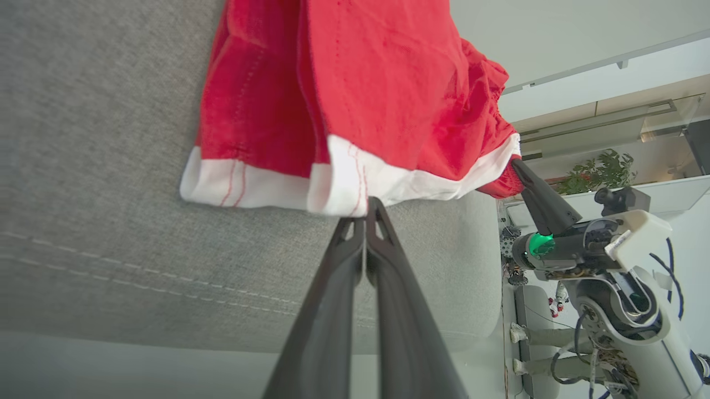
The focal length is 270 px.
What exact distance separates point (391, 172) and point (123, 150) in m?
0.09

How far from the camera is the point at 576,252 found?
0.22 meters

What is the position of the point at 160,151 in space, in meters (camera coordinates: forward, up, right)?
(0.085, 0.014, -0.063)

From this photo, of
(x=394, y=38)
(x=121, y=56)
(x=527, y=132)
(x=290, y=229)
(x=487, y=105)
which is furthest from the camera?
(x=527, y=132)

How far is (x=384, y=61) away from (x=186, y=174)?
0.257 feet

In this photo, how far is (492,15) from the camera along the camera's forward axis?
652 mm

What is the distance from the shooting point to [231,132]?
0.09 meters

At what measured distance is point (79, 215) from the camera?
2.95 inches

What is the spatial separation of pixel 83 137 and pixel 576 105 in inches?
156.72

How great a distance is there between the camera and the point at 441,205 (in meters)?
0.25

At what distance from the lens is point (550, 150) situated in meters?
3.71

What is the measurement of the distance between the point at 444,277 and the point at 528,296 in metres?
3.17

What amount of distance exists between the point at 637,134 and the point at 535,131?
1180mm

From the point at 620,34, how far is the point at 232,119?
0.98m

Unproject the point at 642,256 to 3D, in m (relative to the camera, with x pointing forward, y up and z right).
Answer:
(0.194, -0.047, 0.215)

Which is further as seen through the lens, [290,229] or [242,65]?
[290,229]

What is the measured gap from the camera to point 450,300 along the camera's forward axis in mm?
293

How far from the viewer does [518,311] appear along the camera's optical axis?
2.74m

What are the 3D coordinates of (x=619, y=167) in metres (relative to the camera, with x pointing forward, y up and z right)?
(3.638, 0.367, 3.660)

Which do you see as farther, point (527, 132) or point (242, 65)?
point (527, 132)

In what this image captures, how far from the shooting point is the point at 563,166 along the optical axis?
12.892ft

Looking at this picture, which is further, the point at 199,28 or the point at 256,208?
the point at 256,208

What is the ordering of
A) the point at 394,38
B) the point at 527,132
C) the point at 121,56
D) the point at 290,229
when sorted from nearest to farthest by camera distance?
the point at 121,56
the point at 394,38
the point at 290,229
the point at 527,132
